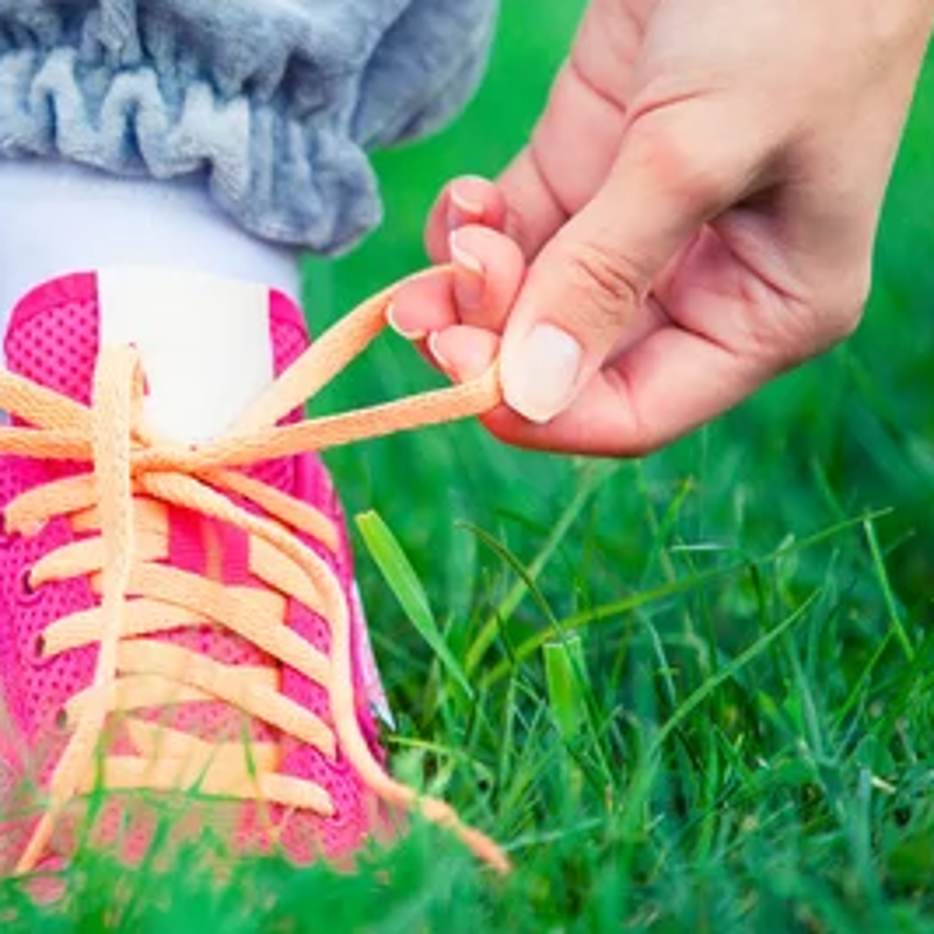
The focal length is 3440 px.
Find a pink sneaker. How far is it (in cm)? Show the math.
Position in the image: (166, 571)
Edge pixels: (96, 278), (236, 844)
Apparent size = √((236 - 96)² + (844 - 278)²) = 583 px
Real size ≈ 12.3 cm
Distance = focal length × real size / apparent size = 3440 × 12.3 / 583 = 72.6 cm
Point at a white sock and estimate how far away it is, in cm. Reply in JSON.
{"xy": [89, 236], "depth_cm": 75.7}
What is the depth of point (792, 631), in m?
0.745
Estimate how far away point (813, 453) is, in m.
0.878
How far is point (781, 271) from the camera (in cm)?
71.3
